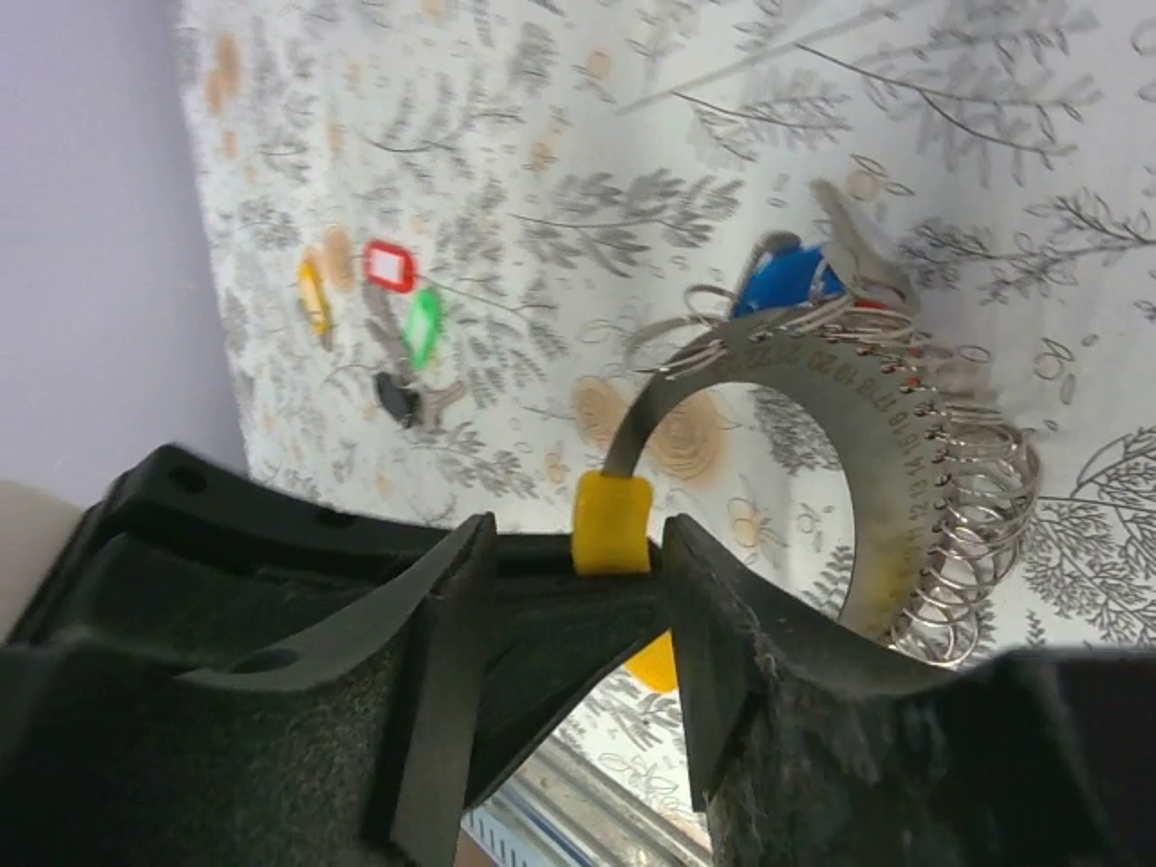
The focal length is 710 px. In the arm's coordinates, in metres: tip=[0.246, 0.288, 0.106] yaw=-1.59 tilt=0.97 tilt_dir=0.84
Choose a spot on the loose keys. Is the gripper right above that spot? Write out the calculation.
Loose keys: pixel (423, 329)
Where the gripper would land: (603, 521)
Offset right in the picture ≈ -0.220 m
Offset up in the picture ≈ 0.011 m
Picture right, in the arm's axes = (cos(yaw), sin(yaw)) = (cos(-1.59), sin(-1.59)) = (-0.019, -1.000)
Picture up, in the arm's axes = (-sin(yaw), cos(yaw)) = (1.000, -0.019)
Move = offset right × picture right + offset up × picture up = -0.220 × (-0.019, -1.000) + 0.011 × (1.000, -0.019) = (0.015, 0.220) m
Target = tip + move = (0.246, 0.288) + (0.015, 0.220) = (0.261, 0.508) m
Length of the move = √(0.015² + 0.220²) = 0.221 m
Lined up (within 0.02 m)? 0.221 ≥ 0.02, so no
